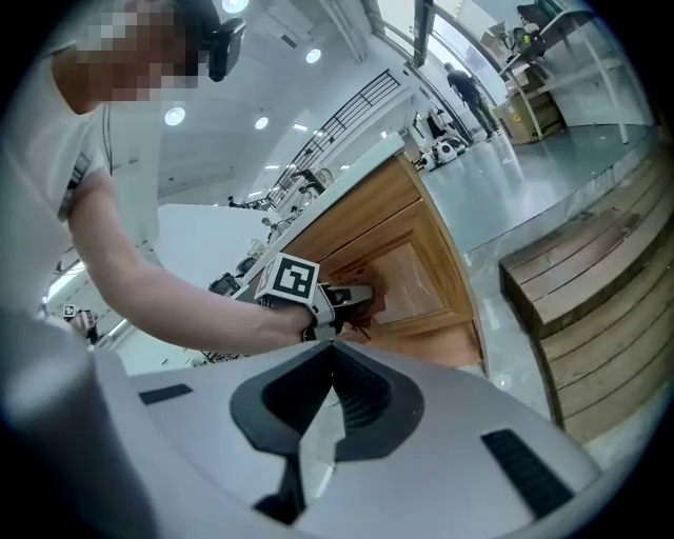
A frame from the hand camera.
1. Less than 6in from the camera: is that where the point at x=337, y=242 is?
No
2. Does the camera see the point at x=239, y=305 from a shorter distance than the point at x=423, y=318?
Yes
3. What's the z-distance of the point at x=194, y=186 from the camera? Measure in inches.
166.8in
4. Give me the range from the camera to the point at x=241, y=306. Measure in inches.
7.7in
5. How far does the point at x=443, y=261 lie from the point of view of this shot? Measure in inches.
9.7in
